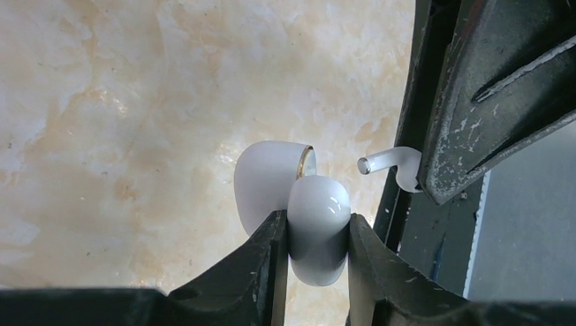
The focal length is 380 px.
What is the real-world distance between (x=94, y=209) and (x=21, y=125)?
0.059m

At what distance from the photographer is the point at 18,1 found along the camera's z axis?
0.735 feet

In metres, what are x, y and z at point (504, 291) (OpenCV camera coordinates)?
(0.278, 0.164, 0.462)

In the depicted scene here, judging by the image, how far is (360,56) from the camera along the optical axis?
367 mm

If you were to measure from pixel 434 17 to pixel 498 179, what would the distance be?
1.360ft

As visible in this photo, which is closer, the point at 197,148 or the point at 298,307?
the point at 197,148

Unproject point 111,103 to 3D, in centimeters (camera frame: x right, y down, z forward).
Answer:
(-10.8, -3.6, 24.4)

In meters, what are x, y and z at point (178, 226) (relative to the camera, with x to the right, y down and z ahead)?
(-0.072, 0.042, 0.258)

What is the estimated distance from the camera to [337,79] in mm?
348

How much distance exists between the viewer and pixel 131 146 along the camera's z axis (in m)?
0.247

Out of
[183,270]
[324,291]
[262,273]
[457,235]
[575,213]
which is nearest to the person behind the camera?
[262,273]

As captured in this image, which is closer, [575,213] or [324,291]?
[324,291]

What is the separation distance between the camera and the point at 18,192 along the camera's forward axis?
21.4 cm

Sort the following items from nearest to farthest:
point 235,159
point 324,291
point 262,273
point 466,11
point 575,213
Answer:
point 262,273
point 466,11
point 235,159
point 324,291
point 575,213

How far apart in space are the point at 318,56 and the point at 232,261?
0.893ft

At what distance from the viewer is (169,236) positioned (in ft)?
0.832

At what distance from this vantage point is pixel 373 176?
1.184 ft

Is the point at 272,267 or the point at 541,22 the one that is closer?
the point at 272,267

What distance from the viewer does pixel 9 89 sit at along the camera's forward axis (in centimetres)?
21.7

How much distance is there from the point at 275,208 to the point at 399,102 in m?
0.287

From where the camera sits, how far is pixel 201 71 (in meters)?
0.278

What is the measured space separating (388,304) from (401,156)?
83mm

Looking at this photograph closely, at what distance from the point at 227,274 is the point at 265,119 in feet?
0.731
